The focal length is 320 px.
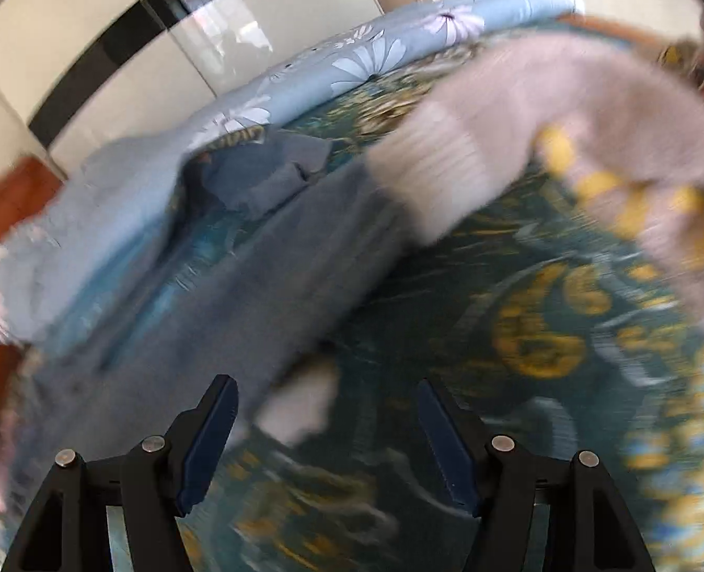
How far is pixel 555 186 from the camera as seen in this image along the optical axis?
0.167 m

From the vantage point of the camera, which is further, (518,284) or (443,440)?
(518,284)

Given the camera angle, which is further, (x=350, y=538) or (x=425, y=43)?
(x=425, y=43)

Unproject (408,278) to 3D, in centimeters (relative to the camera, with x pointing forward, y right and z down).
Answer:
(18.1, 3.3, -0.4)

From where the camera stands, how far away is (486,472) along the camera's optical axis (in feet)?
0.207

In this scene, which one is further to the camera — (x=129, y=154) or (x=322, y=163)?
(x=129, y=154)

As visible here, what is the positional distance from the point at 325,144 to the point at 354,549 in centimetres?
38.1

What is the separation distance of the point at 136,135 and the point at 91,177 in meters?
0.530

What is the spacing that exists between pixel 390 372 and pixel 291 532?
0.094m

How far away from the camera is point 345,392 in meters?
0.155

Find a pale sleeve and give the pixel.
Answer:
[510,136]

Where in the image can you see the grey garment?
(233, 293)

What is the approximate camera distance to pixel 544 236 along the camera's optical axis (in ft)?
0.504

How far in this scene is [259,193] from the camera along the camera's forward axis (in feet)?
1.061

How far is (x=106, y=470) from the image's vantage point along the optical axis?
0.054m

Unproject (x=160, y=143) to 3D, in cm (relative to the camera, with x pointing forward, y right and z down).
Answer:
(117.1, -85.8, -66.7)

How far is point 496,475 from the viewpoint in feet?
0.204

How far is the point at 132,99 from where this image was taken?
1.201 m

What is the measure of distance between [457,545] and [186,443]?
10.7 centimetres
